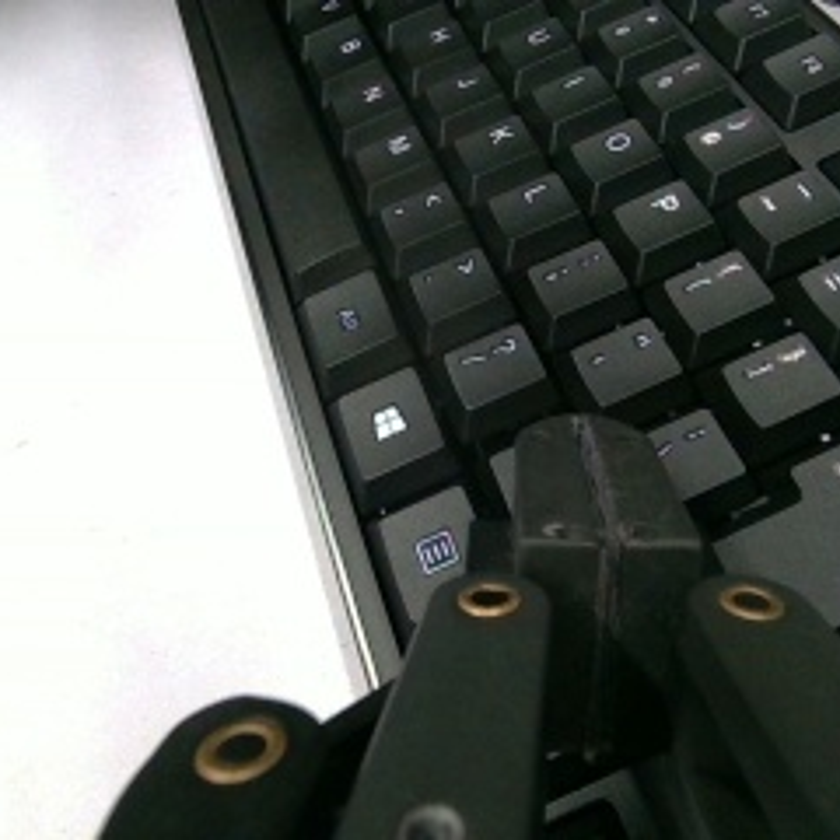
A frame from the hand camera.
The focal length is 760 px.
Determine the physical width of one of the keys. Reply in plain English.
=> The width across one of the keys works out to 1.7 centimeters.
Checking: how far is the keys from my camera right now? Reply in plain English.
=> From the viewpoint of this photo, the keys are 13.5 centimeters away.
